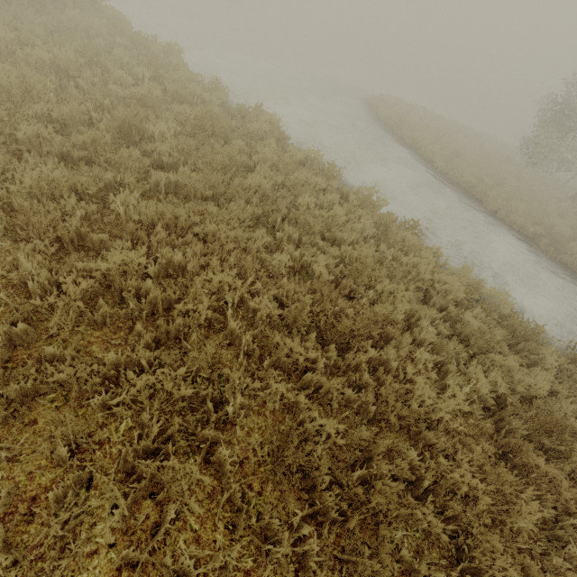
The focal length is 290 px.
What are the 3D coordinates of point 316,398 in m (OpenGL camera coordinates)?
(0.35, -1.33, -3.51)

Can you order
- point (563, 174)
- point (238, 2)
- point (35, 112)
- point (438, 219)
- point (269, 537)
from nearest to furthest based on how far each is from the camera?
point (269, 537) < point (35, 112) < point (438, 219) < point (563, 174) < point (238, 2)

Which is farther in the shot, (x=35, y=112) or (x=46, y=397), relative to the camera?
(x=35, y=112)

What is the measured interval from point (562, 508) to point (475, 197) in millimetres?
12868

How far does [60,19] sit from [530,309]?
612 inches

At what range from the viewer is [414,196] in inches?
426

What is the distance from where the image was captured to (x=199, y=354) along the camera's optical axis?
117 inches

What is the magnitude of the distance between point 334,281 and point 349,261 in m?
0.49

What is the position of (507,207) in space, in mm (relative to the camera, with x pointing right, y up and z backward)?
(10183, 3758, -13438)

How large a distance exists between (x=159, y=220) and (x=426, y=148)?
1646 centimetres

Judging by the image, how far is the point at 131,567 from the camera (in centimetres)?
212

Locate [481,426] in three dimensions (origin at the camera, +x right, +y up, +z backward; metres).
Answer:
(2.81, -2.01, -4.20)

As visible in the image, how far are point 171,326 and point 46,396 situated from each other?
4.25 feet

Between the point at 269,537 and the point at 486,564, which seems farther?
the point at 486,564

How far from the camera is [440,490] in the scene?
3035mm

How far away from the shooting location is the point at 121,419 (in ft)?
8.89

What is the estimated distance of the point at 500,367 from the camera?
16.1 ft

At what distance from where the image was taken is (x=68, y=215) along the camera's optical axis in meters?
3.90

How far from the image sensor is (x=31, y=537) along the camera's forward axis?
2051 millimetres

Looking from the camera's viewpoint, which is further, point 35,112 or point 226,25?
point 226,25

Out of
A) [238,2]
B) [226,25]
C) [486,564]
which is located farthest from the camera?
[238,2]

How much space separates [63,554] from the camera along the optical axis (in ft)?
6.40
